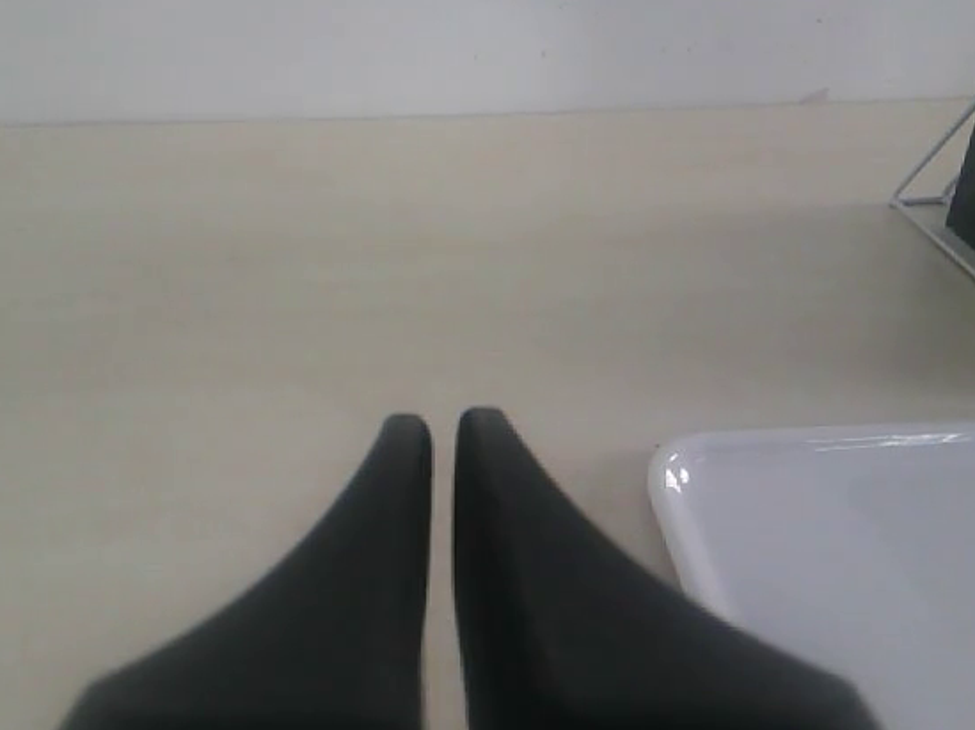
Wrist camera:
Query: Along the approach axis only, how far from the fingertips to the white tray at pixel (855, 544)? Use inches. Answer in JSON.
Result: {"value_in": 7.2}
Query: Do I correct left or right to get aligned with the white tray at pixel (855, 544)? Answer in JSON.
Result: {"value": "right"}
